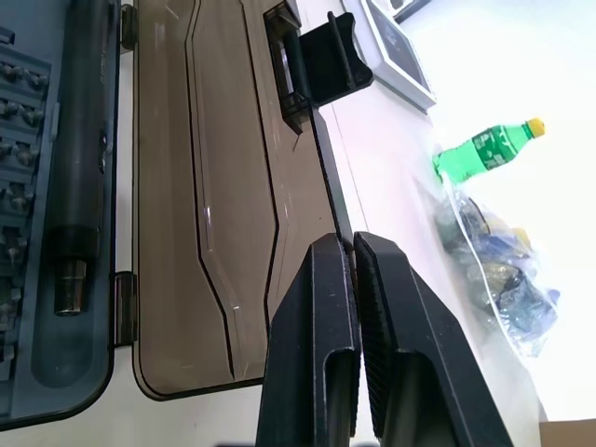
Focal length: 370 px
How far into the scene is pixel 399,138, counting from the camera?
Estimated at 548 millimeters.
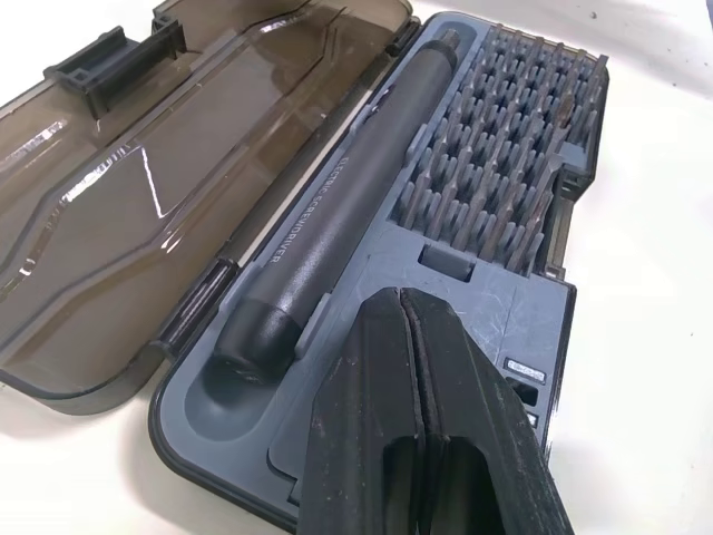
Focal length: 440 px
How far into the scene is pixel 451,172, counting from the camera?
Estimated at 132 millimeters.
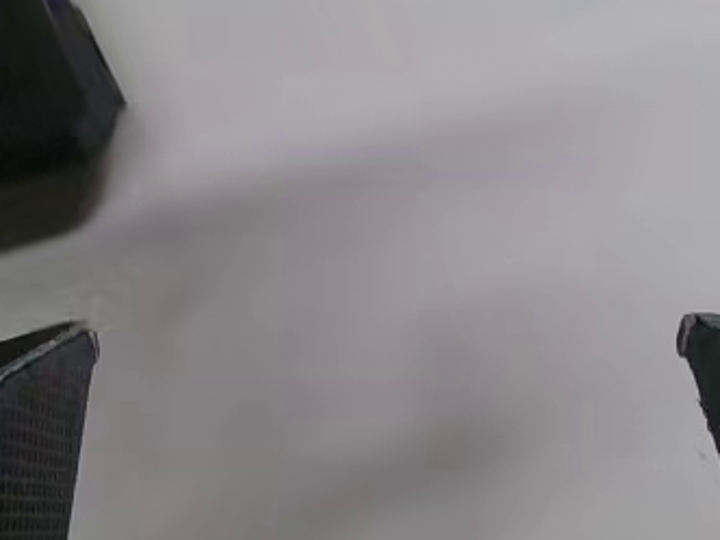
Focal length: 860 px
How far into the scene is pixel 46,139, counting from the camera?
Estimated at 165 millimeters.
